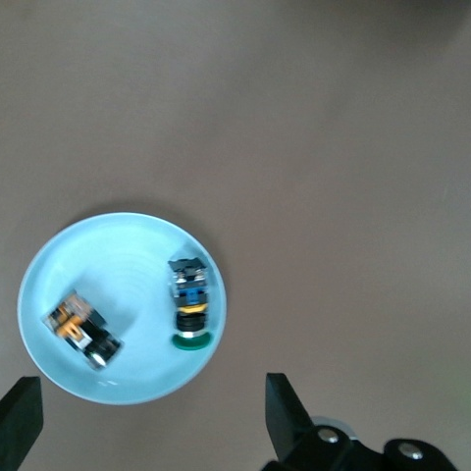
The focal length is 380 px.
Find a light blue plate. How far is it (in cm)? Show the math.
Pixel: (110, 257)
Opposite edges: (18, 308), (225, 308)
Apparent size = 225 - 18 = 207 px
Actual size ≈ 18.5 cm
Depth = focal length · actual size / apparent size = 380 · 18.5 / 207 = 34.0 cm
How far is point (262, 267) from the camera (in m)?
0.373
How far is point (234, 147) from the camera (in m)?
0.344
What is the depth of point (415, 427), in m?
0.442
